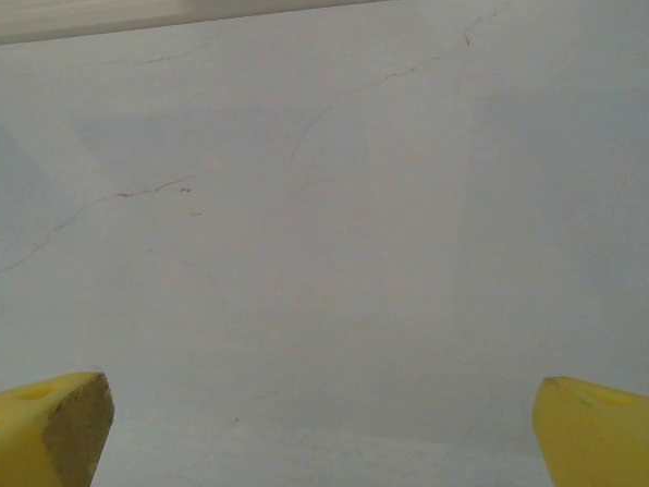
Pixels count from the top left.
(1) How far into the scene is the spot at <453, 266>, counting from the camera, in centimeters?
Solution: Close to 18.9cm.
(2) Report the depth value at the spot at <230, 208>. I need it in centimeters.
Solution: I'd estimate 23.6cm.
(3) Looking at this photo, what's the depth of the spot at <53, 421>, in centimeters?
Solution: That's 7.6cm.
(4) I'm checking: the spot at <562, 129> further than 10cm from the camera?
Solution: Yes
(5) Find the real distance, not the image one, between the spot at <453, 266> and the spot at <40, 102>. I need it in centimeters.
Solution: Roughly 36.5cm.
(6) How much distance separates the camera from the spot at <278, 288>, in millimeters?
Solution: Roughly 197mm.
